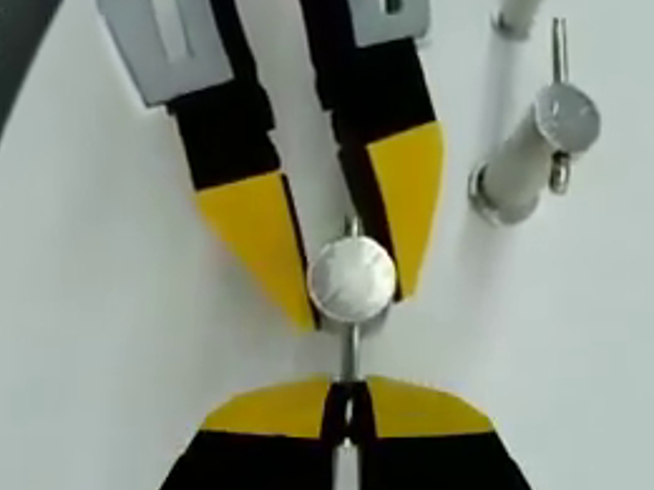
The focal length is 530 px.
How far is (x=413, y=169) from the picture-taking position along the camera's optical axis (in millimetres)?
129

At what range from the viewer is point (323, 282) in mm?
116

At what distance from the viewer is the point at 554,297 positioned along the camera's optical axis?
0.18m

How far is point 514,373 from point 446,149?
84 millimetres

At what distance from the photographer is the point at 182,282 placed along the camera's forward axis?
0.18 metres

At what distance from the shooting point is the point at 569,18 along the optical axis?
0.652 ft

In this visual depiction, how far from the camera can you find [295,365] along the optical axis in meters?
0.18

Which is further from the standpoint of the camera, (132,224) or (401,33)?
(132,224)

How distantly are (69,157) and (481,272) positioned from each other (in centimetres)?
16.2

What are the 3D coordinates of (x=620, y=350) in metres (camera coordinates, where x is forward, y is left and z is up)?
(0.171, -0.105, -0.043)

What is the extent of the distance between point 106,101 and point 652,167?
0.22 metres

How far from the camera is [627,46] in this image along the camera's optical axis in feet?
0.64

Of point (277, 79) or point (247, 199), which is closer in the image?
point (247, 199)

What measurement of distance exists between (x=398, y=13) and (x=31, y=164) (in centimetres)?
15.9

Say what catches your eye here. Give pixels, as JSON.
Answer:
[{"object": "thin cotter pin", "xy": [353, 345]}]

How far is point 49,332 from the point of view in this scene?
17.9cm

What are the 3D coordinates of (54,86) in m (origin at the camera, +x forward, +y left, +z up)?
(0.200, 0.117, 0.063)

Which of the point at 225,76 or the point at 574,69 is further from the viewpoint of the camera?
the point at 574,69
